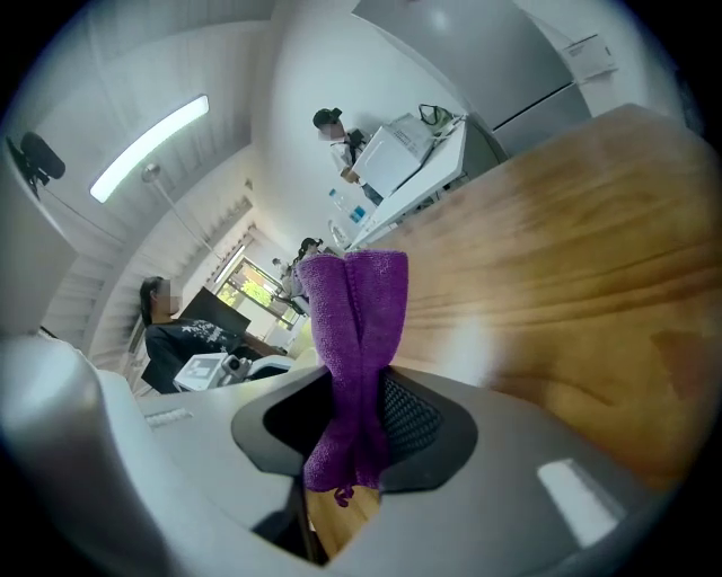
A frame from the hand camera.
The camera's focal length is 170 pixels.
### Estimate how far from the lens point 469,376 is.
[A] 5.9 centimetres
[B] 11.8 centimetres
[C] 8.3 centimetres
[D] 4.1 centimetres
[B]

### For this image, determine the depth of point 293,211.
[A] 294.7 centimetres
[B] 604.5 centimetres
[A]

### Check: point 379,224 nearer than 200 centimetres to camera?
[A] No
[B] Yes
[B]

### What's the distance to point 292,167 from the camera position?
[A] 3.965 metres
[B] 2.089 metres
[B]

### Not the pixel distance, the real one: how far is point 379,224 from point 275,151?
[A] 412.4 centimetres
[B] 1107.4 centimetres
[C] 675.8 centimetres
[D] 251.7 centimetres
[D]

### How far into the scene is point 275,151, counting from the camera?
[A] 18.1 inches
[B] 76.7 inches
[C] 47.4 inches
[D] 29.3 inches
[B]

